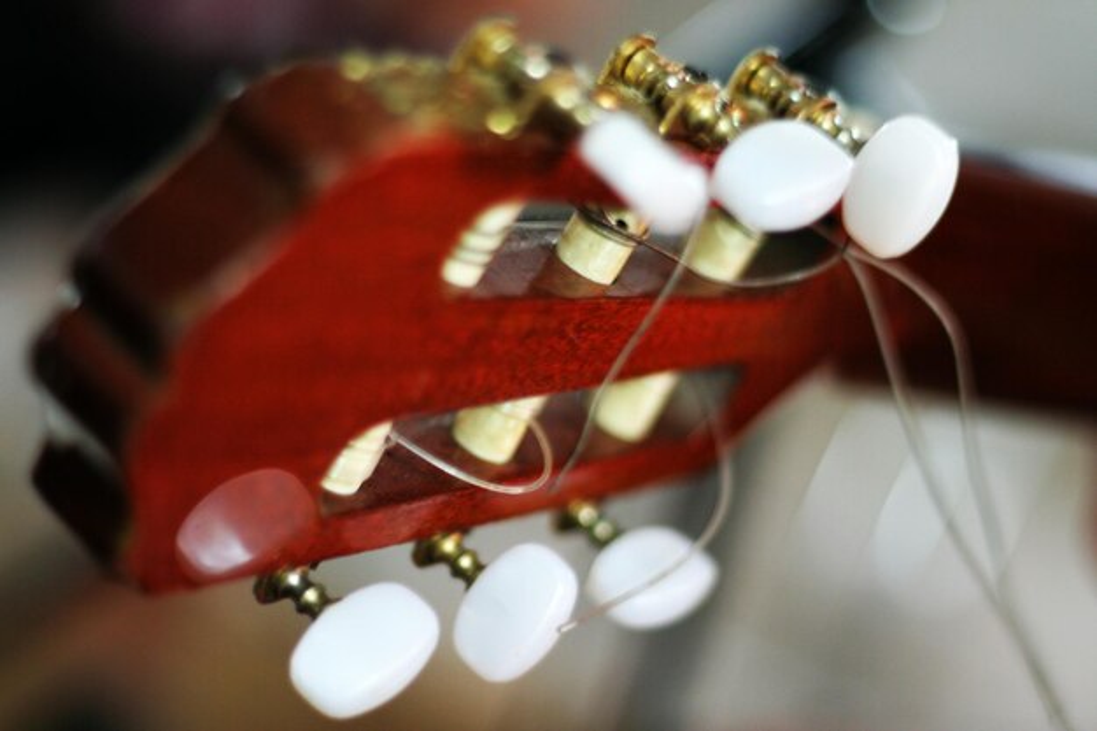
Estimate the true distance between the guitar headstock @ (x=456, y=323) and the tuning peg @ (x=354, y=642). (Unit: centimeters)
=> 6 cm or so.
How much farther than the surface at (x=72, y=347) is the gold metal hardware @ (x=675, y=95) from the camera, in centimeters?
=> Around 5 cm, I think.
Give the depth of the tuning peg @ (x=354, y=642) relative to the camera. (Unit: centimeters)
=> I'd say 31 cm.
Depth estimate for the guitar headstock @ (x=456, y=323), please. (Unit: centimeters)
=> About 30 cm from the camera.
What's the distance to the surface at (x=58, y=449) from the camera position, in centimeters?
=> I'd estimate 29 cm.
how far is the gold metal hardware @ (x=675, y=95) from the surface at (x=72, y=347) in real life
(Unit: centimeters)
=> About 12 cm.
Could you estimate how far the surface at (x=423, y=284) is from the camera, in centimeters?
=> About 29 cm from the camera.
